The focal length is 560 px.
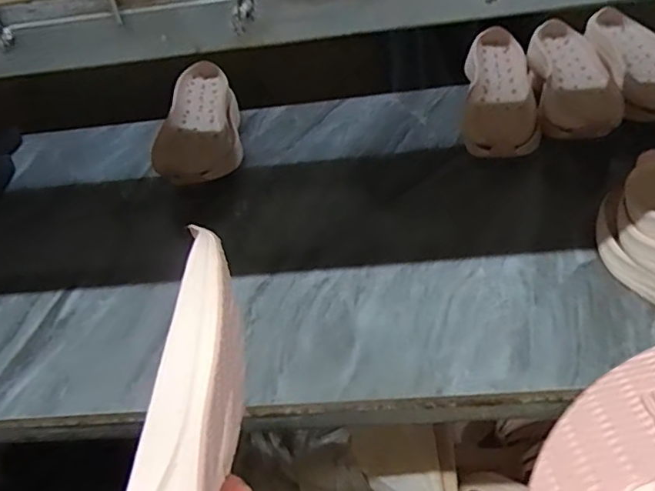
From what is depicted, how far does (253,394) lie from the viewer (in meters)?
0.557

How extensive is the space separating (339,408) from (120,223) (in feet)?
1.783

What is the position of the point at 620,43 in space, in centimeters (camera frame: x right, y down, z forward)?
(45.9, -31.7, 90.5)

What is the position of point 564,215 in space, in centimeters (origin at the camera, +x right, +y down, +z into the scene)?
(32.9, -4.2, 79.9)

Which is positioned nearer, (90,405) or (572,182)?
(90,405)

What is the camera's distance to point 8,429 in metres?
0.579

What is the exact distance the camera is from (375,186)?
0.819m

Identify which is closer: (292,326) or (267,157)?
(292,326)

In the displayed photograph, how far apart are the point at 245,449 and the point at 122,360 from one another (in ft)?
2.474

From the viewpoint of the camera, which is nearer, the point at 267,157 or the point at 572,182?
the point at 572,182

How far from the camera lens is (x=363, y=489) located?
3.927 ft

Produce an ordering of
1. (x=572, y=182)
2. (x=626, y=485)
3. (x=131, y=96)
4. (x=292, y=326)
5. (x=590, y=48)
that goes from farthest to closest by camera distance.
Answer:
(x=131, y=96)
(x=590, y=48)
(x=572, y=182)
(x=292, y=326)
(x=626, y=485)

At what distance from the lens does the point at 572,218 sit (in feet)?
2.612

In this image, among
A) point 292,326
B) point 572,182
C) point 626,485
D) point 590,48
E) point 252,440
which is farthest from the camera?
point 252,440

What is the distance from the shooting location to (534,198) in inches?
31.89

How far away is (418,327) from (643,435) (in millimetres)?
346

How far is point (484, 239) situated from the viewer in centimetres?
79.4

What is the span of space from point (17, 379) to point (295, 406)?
31.8 centimetres

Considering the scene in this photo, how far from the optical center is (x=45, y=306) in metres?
0.693

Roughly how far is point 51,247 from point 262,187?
366mm

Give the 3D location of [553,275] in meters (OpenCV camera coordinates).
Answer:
(0.250, 0.033, 0.637)

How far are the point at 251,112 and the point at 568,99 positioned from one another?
0.541 m

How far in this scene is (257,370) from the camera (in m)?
0.579
